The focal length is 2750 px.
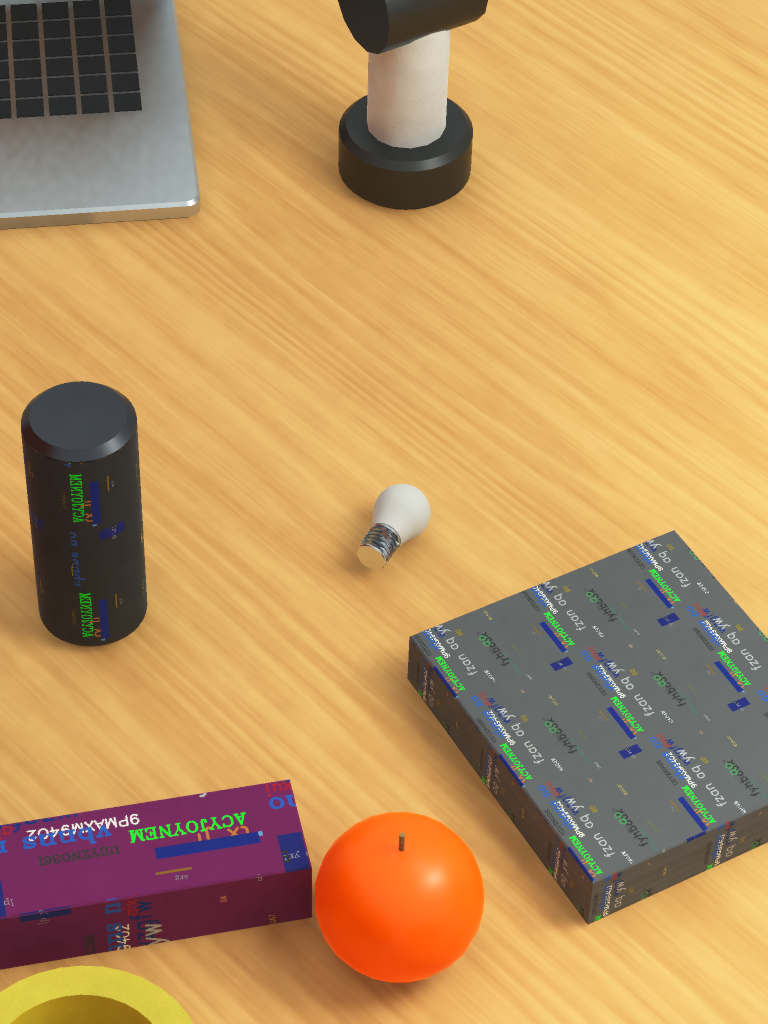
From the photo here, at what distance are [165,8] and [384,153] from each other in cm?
21.5

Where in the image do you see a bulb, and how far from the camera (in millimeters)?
(393, 524), 1370 millimeters

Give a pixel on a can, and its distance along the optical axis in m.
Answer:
(85,512), 1.267 m

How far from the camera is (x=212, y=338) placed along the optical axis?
1.496 meters

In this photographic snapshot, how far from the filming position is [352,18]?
1.512 m

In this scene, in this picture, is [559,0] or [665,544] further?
[559,0]

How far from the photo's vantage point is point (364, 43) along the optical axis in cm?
151.0

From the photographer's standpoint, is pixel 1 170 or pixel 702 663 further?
pixel 1 170

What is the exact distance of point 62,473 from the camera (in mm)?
1250

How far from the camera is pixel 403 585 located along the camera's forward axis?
137.2 centimetres

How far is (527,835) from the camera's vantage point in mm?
1258

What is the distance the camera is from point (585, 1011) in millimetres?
1199

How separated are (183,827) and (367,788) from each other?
10.5cm

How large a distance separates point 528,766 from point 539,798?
0.062ft

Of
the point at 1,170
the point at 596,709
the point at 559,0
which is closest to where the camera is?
the point at 596,709

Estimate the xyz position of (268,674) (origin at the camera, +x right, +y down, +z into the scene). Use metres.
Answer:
(-0.056, 0.078, 1.329)

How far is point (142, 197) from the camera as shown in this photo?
1559mm

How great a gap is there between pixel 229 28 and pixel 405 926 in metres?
0.718

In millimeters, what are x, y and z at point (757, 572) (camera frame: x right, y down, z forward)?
(188, 30, 1384)
